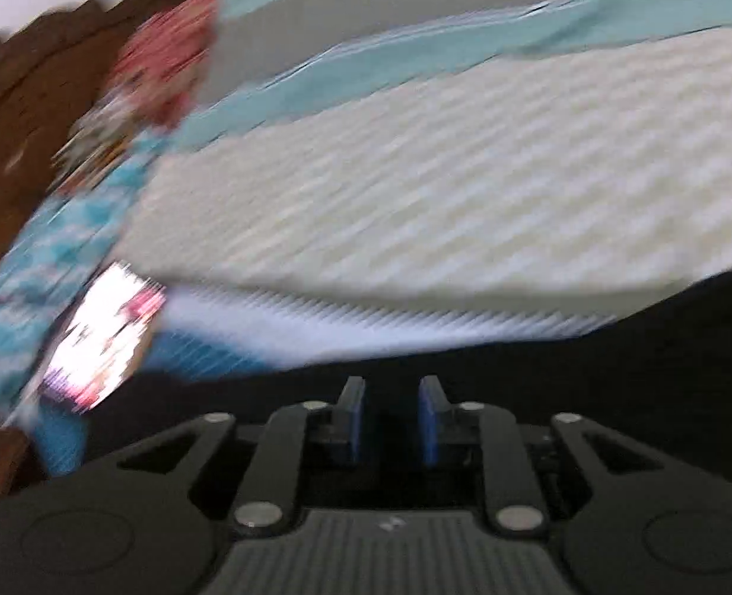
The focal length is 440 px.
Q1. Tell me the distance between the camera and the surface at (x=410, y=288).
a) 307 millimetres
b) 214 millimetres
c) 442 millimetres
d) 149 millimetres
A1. b

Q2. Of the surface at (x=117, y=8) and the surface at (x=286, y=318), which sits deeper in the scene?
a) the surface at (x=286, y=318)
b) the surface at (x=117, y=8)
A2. b

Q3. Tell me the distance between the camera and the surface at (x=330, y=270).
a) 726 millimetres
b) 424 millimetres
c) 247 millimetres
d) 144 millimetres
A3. c

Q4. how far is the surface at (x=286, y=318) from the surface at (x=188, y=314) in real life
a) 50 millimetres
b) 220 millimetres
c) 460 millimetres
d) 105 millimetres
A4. d

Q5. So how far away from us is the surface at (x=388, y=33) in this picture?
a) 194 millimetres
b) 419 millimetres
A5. b

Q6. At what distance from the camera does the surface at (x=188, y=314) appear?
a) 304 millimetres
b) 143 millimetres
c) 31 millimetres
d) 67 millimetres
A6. a

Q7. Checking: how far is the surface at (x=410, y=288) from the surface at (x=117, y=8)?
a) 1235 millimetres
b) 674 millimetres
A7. a

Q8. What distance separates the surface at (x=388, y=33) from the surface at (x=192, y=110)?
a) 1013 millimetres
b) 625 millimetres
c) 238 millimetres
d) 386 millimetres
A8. d

